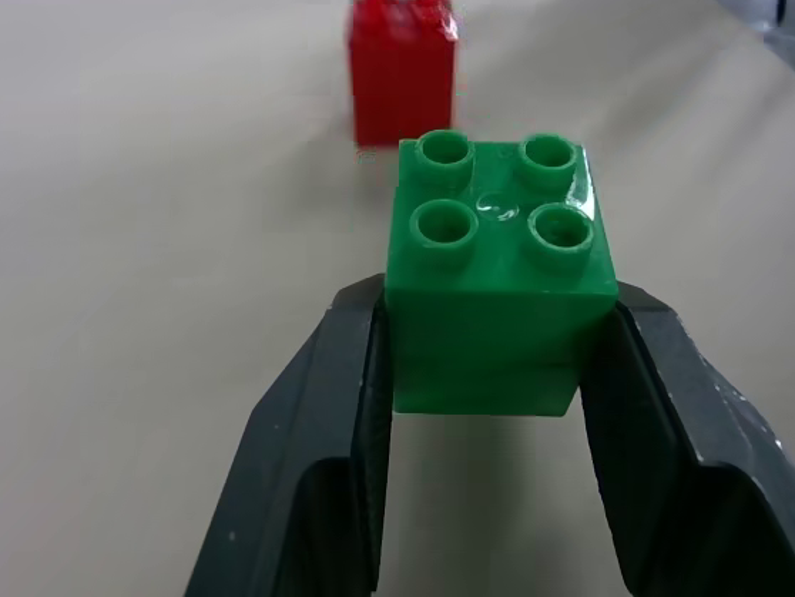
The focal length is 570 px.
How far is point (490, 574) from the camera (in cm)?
8.4
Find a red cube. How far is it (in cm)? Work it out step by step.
Position in the image: (402, 34)
Opposite edges: (349, 64), (453, 64)
Size in pixels = 453 - 349 = 104 px
Real size ≈ 3.0 cm
Distance from the camera = focal length * real size / size in pixels = 570 * 3.0 / 104 = 16.4 cm
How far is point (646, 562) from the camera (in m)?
0.068
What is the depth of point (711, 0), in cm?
27.2
